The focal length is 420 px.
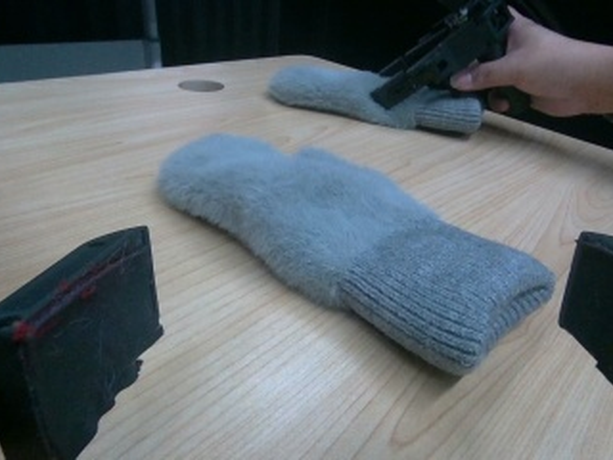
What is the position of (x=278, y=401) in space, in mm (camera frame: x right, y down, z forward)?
(-10, 61, 149)

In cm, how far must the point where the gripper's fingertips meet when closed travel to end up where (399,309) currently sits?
5.9

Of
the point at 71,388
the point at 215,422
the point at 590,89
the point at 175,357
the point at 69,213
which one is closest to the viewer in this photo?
the point at 71,388

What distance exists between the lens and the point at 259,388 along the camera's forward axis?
0.502 ft

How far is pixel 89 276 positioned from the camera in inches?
2.66

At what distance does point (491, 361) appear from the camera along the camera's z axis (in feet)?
0.564

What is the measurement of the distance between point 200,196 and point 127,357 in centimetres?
16.0

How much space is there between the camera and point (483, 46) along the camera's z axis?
13.79 inches

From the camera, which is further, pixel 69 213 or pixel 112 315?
pixel 69 213

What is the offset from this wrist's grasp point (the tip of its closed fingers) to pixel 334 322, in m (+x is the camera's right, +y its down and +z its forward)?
(-0.001, 0.034, 0.071)

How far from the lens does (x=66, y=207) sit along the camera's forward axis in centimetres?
24.1

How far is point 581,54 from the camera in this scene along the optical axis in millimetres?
340

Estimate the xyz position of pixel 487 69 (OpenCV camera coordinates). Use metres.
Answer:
(0.163, -0.144, 0.367)

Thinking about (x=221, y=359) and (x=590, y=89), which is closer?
(x=221, y=359)

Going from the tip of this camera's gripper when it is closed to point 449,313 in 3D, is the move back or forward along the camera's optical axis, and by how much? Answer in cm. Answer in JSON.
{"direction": "forward", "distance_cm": 4.0}

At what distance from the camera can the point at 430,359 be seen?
0.511 feet

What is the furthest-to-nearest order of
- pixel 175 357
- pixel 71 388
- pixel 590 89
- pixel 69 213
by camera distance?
pixel 590 89
pixel 69 213
pixel 175 357
pixel 71 388

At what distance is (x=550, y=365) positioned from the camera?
17.2 centimetres

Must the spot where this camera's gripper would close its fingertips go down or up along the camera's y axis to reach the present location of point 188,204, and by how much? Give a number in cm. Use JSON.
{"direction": "up", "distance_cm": 2.2}

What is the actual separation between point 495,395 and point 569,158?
324 mm

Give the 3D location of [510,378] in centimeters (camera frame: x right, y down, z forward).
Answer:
(8.3, 6.0, 16.5)

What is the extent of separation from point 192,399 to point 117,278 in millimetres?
88

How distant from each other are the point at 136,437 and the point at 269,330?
0.205 feet

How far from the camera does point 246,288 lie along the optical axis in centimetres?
19.8

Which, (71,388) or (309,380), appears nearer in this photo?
(71,388)

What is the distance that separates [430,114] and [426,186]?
0.411ft

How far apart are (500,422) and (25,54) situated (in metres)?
1.301
